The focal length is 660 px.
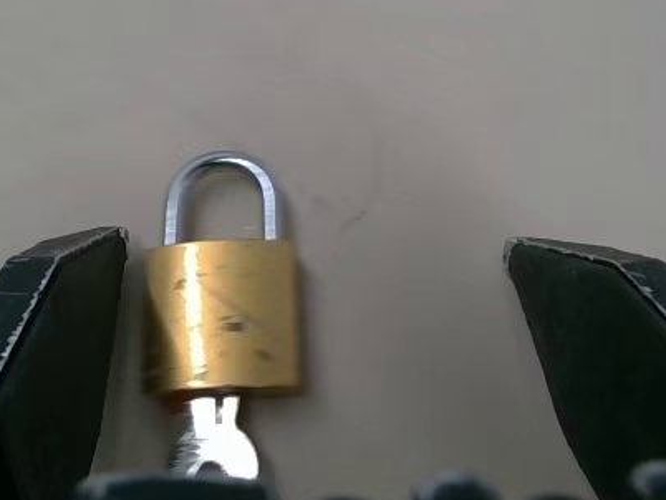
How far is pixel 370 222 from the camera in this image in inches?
4.30

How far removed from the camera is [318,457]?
95 millimetres

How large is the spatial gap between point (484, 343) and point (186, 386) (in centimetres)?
4.6

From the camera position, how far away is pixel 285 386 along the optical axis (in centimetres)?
9.2

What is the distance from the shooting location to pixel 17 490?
0.060 meters

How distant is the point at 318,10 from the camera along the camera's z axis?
12.3 cm

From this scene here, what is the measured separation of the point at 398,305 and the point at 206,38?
0.060m

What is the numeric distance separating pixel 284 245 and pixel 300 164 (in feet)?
0.062

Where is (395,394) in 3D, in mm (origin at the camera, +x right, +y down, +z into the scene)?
(9, 21, 99)

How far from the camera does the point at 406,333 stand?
10.3 centimetres

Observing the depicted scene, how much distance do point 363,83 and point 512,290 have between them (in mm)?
45

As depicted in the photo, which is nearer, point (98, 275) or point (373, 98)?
point (98, 275)

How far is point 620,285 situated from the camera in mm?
77

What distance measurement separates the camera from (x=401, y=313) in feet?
0.341

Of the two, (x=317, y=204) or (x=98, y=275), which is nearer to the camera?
(x=98, y=275)

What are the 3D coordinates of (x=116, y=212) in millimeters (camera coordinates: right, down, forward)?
(-36, -6, 104)

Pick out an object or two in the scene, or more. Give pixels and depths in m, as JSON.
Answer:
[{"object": "small brass padlock", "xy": [222, 313], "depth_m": 0.092}]
